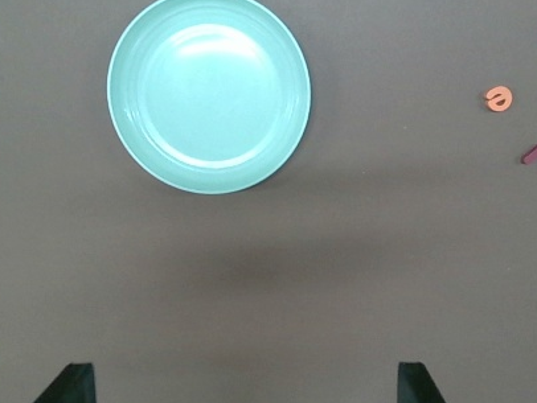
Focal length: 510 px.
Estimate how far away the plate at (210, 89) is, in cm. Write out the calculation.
Real span ≈ 19.7 cm
Edges: (107, 91), (310, 91)
Apparent span = 310 - 107 = 203 px
Depth = focal length · real span / apparent span = 510 · 19.7 / 203 = 49.5 cm
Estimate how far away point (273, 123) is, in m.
0.520
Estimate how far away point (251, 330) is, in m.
0.574
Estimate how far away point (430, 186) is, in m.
0.542
